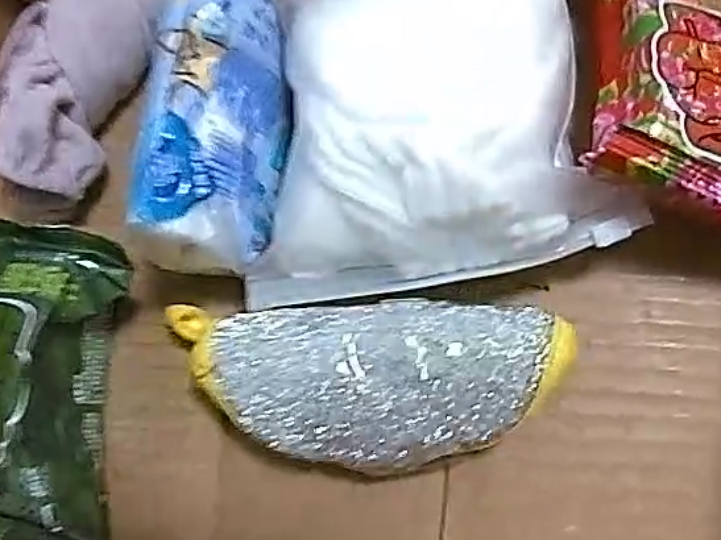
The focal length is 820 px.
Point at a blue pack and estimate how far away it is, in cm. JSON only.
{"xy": [215, 109], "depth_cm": 24.2}
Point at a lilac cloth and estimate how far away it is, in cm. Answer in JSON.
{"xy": [63, 83], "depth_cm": 26.8}
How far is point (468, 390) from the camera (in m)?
0.23
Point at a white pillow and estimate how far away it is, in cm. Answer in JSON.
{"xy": [432, 109], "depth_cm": 22.5}
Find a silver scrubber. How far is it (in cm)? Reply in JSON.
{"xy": [386, 386], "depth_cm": 23.4}
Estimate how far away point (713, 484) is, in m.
0.25
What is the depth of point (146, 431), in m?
0.29
